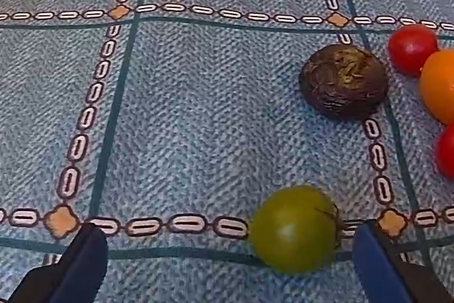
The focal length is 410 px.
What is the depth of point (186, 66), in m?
0.20
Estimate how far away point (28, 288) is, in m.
0.07
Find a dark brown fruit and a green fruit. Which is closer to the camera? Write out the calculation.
Dark brown fruit: at (341, 79), depth ≈ 16.9 cm
Green fruit: at (294, 231), depth ≈ 12.0 cm
Comparison: 12.0 < 16.9
Answer: green fruit
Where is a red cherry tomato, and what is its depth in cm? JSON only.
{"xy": [412, 45], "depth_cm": 19.0}
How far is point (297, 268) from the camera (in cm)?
12.3
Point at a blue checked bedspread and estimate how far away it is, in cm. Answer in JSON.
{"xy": [74, 57], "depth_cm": 19.8}
